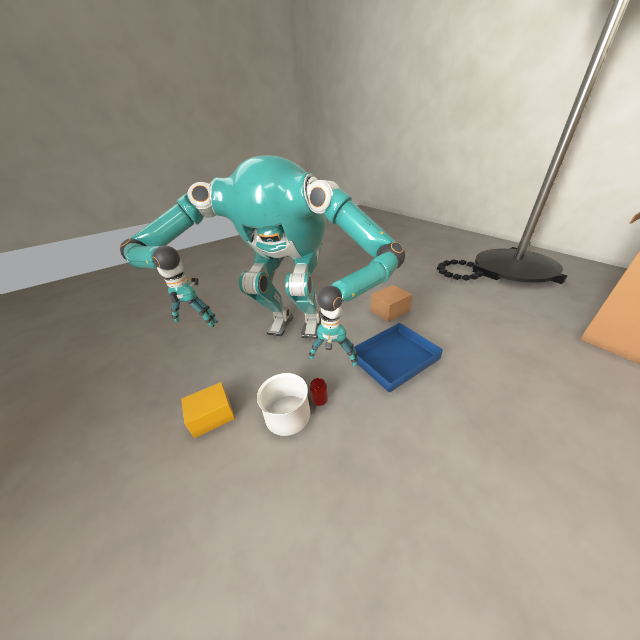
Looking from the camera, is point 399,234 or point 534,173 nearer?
point 534,173

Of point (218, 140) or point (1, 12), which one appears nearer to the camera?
point (1, 12)

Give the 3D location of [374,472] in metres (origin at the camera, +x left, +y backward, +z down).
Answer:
(-0.180, -0.860, 0.503)

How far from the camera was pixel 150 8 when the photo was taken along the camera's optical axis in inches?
113.41

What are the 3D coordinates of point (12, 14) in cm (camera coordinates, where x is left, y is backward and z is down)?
(289.7, -245.6, -287.8)

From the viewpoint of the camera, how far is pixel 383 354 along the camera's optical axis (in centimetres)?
128.8

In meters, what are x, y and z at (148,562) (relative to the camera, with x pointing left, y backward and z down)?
(0.471, -0.716, 0.666)

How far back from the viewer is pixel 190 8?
3.039m

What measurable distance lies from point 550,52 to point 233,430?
9.694 feet

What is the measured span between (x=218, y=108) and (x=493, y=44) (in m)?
3.281

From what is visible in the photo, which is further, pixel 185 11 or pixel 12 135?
pixel 185 11

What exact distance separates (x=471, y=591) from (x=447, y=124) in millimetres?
3127

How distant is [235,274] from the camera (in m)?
2.164

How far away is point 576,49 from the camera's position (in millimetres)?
1622

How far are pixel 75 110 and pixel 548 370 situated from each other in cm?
488.2

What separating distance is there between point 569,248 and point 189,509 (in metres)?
2.849

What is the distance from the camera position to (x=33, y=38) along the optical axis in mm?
2574

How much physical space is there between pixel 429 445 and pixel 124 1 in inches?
193.14

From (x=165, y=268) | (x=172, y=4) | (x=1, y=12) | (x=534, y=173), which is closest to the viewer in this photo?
(x=165, y=268)

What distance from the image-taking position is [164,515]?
0.804 metres

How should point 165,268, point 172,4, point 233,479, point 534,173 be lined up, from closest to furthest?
point 165,268 → point 233,479 → point 534,173 → point 172,4

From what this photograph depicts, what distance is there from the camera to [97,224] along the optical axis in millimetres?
3472

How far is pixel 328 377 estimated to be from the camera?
120.0cm
